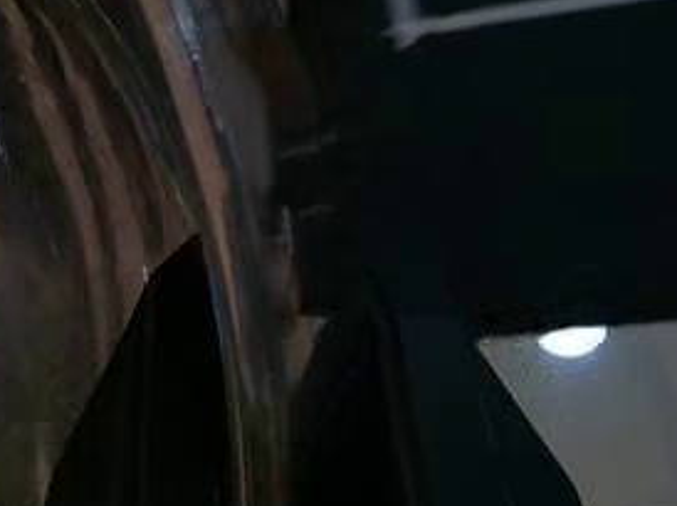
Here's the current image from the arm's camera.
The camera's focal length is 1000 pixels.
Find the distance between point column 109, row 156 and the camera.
Approx. 10.7 cm.

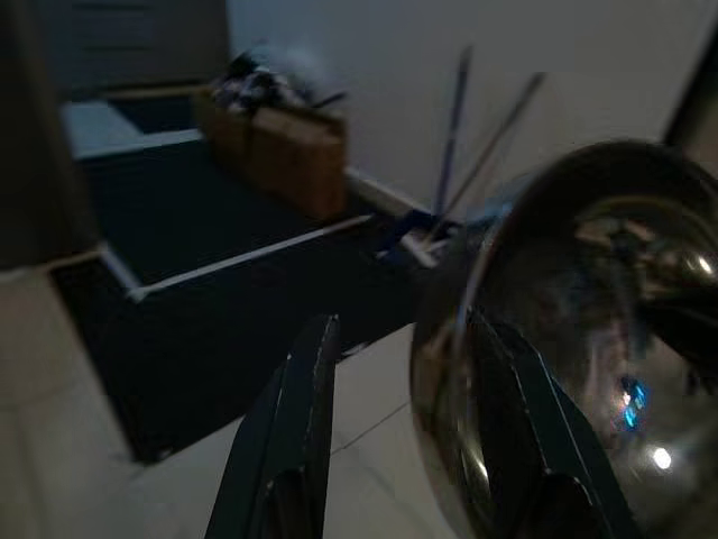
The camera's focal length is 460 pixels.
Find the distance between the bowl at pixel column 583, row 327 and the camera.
Approx. 18.3 cm.

